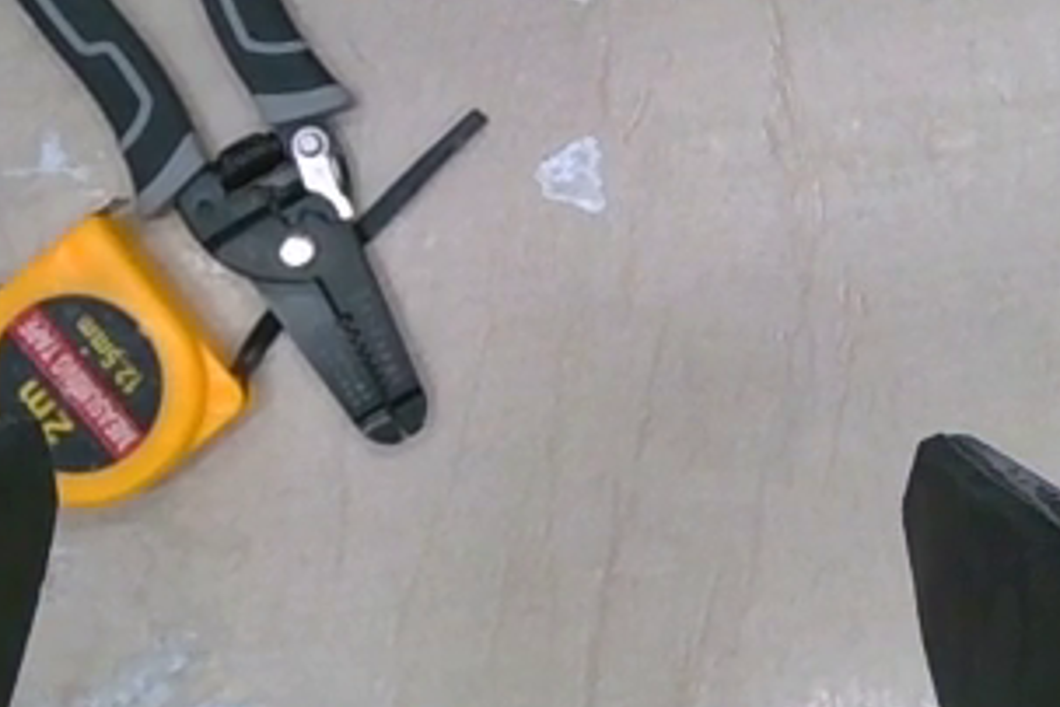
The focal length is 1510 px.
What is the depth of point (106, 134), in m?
0.357
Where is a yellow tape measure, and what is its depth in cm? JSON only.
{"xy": [92, 358], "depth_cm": 33.7}
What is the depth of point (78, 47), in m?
0.347
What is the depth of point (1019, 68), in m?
0.351
